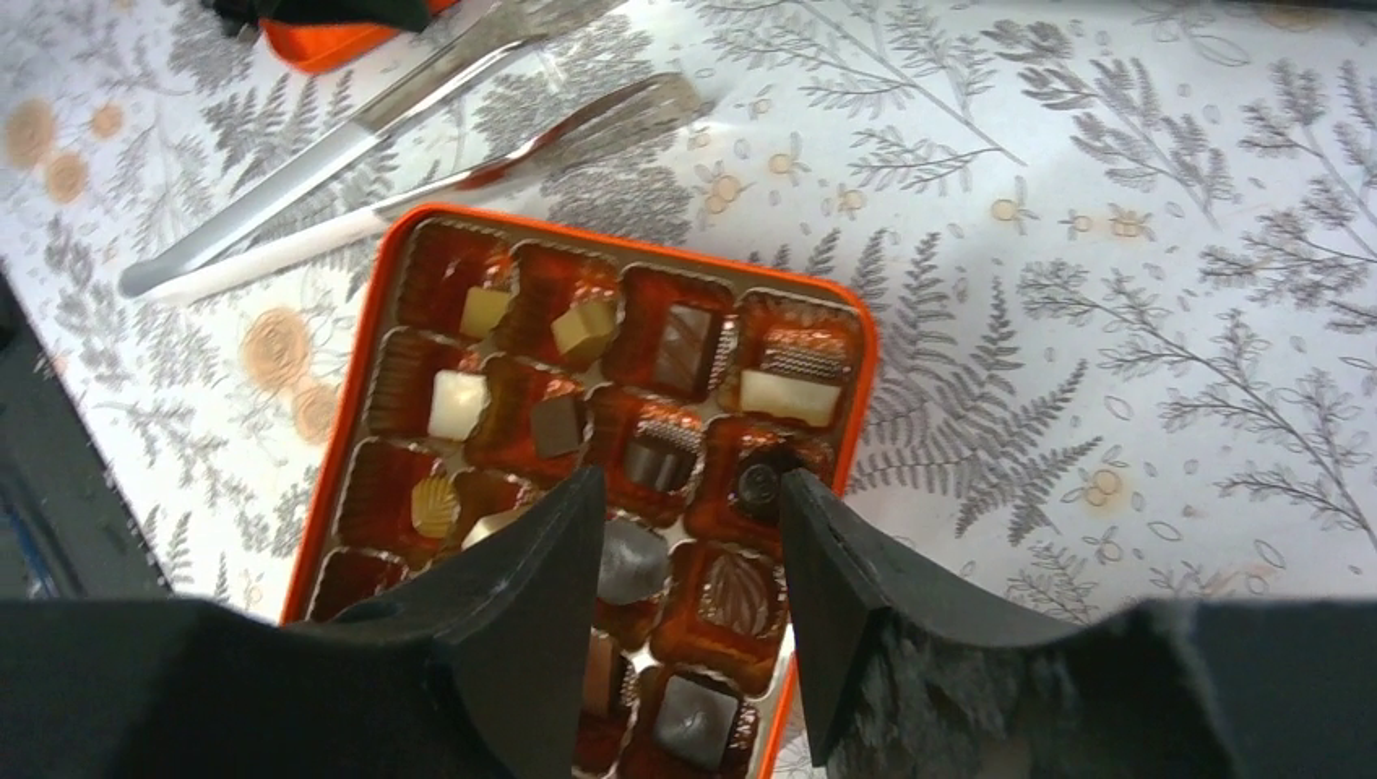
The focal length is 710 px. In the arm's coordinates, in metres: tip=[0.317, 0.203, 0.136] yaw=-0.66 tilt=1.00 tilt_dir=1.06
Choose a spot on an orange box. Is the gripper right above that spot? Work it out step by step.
Orange box: at (791, 301)
Spot straight below the gripper: (772, 479)
Error right in the image: about 0.014 m
Error up in the image: about 0.059 m
Image right, in the arm's axes = (cos(yaw), sin(yaw)) = (cos(-0.66), sin(-0.66)) = (0.790, -0.613)
Image up, in the arm's axes = (-sin(yaw), cos(yaw)) = (0.613, 0.790)
Move = error right * image right + error up * image up = 0.014 * (0.790, -0.613) + 0.059 * (0.613, 0.790) = (0.047, 0.038) m
New position = tip + move = (0.317, 0.203) + (0.047, 0.038) = (0.364, 0.241) m
Length of the move = sqrt(0.047^2 + 0.038^2) = 0.060 m
Lined up (within 0.02 m)? 0.060 >= 0.02, so no
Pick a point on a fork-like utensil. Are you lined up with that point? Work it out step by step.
Fork-like utensil: at (651, 106)
Spot straight below the gripper: (772, 479)
Error right in the image: about -0.041 m
Error up in the image: about 0.146 m
Image right, in the arm's axes = (cos(yaw), sin(yaw)) = (cos(-0.66), sin(-0.66)) = (0.790, -0.613)
Image up, in the arm's axes = (-sin(yaw), cos(yaw)) = (0.613, 0.790)
Move = error right * image right + error up * image up = -0.041 * (0.790, -0.613) + 0.146 * (0.613, 0.790) = (0.057, 0.140) m
New position = tip + move = (0.317, 0.203) + (0.057, 0.140) = (0.374, 0.343) m
Length of the move = sqrt(0.057^2 + 0.140^2) = 0.151 m
Lined up (within 0.02 m)? 0.151 >= 0.02, so no
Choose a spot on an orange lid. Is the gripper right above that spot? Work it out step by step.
Orange lid: at (317, 47)
Spot straight below the gripper: (772, 479)
Error right in the image: about -0.217 m
Error up in the image: about 0.209 m
Image right, in the arm's axes = (cos(yaw), sin(yaw)) = (cos(-0.66), sin(-0.66)) = (0.790, -0.613)
Image up, in the arm's axes = (-sin(yaw), cos(yaw)) = (0.613, 0.790)
Move = error right * image right + error up * image up = -0.217 * (0.790, -0.613) + 0.209 * (0.613, 0.790) = (-0.043, 0.298) m
New position = tip + move = (0.317, 0.203) + (-0.043, 0.298) = (0.274, 0.501) m
Length of the move = sqrt((-0.043)^2 + 0.298^2) = 0.301 m
Lined up (within 0.02 m)? 0.301 >= 0.02, so no
